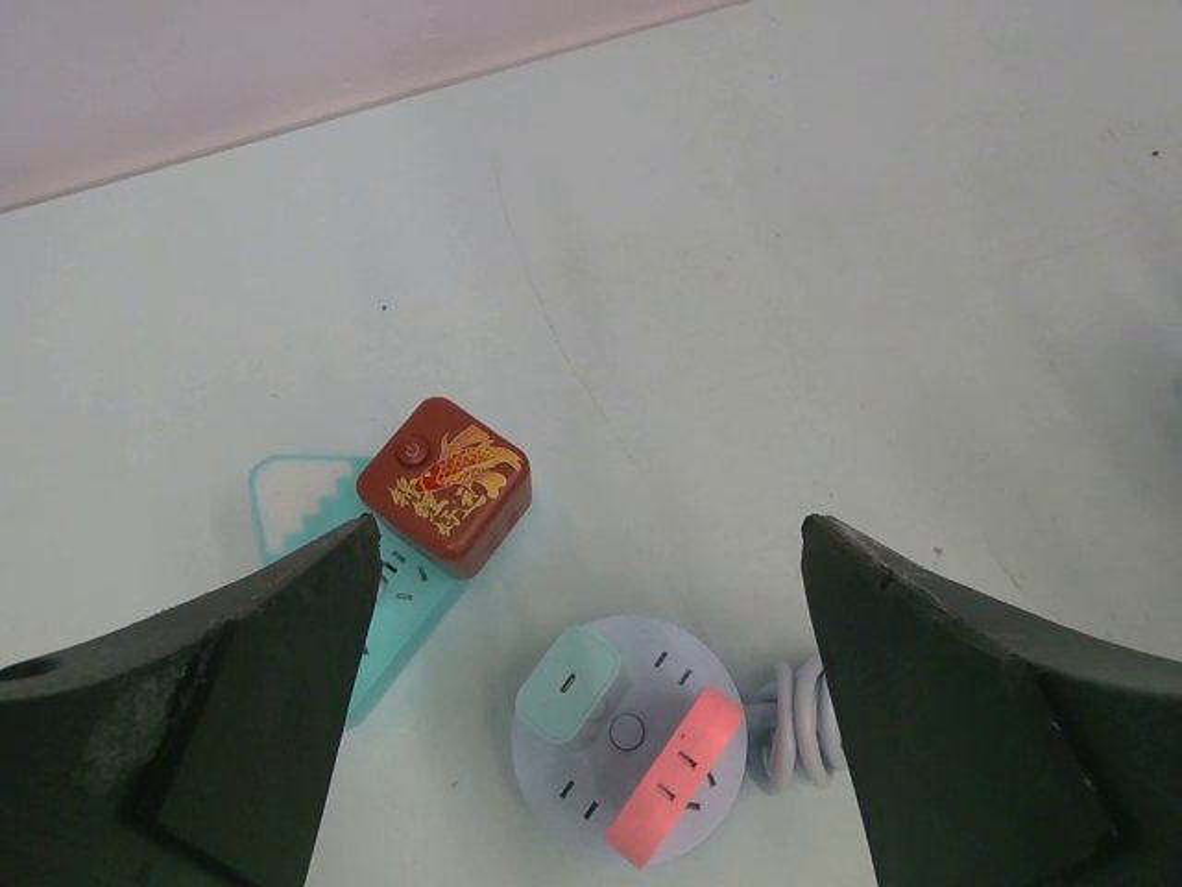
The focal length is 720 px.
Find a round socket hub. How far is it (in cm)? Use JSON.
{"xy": [628, 740], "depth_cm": 30.1}
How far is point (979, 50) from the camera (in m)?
0.52
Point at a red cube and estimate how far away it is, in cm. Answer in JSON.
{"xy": [444, 485], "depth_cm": 29.7}
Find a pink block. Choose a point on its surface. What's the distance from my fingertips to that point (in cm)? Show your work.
Where the fingertips would meet: pixel (588, 535), depth ≈ 14.9 cm
Pink block: pixel (675, 777), depth ≈ 24.1 cm
Forward = object depth - fingertip depth = 24.1 - 14.9 = 9.2 cm
Right of the fingertips ≈ 2.8 cm
Down from the fingertips ≈ 9.2 cm
Distance = sqrt(forward^2 + right^2 + down^2) = sqrt(9.2^2 + 2.8^2 + 9.2^2) = 13.3 cm
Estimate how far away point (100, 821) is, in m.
0.07
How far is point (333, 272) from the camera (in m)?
0.48
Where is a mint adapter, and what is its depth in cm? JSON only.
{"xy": [566, 697], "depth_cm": 27.2}
